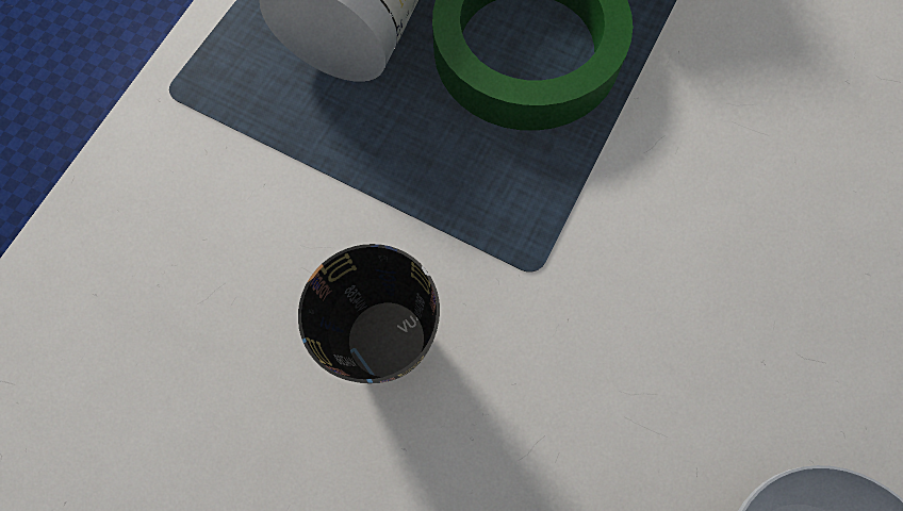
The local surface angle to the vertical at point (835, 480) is 32 deg.
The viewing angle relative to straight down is 19 deg.
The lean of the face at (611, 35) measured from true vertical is 90 deg.
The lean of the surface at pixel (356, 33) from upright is 0 deg.
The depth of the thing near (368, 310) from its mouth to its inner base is 2.3 inches.
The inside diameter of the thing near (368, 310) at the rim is 2.0 inches.
